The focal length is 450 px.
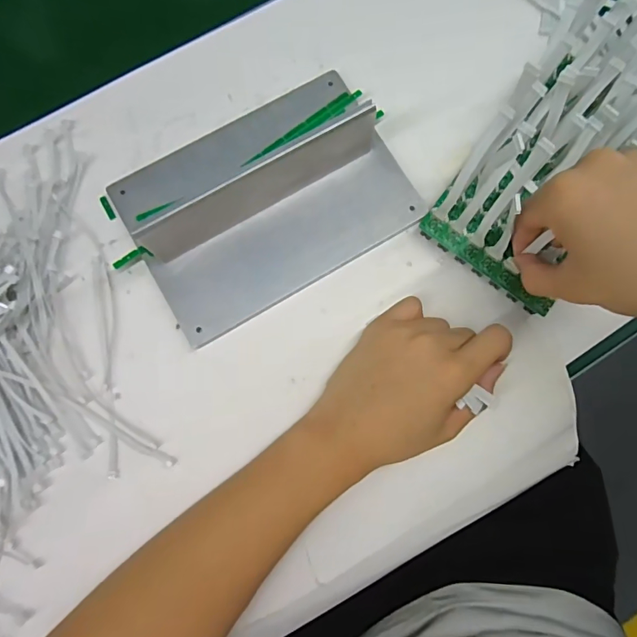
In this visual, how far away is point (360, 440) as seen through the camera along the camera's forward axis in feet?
0.910

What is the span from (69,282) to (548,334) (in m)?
0.356

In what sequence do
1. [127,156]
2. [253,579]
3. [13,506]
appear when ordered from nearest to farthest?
[253,579]
[13,506]
[127,156]

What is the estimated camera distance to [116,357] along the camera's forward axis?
333 mm

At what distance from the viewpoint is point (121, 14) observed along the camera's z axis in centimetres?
43.6

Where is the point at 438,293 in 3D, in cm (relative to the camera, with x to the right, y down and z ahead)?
(9.2, -1.9, 33.4)

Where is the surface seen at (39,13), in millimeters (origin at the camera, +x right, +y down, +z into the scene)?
(-259, -285, 431)

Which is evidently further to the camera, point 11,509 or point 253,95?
point 253,95

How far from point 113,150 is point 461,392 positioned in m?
0.315

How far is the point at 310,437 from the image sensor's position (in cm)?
28.4

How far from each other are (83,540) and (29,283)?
18.5 cm

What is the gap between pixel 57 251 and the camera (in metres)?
0.342

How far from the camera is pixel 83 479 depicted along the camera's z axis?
0.323 meters

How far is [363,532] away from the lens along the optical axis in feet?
1.049

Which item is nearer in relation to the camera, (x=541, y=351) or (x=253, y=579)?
(x=253, y=579)

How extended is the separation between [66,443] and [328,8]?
0.389m

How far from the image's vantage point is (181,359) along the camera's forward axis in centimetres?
33.2

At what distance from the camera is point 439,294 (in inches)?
13.12

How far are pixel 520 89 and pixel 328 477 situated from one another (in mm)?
259

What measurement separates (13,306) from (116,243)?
80 millimetres

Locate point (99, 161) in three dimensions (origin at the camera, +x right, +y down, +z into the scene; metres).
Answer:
(-0.168, -0.122, 0.357)

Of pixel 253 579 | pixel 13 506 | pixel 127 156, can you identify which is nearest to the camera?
pixel 253 579
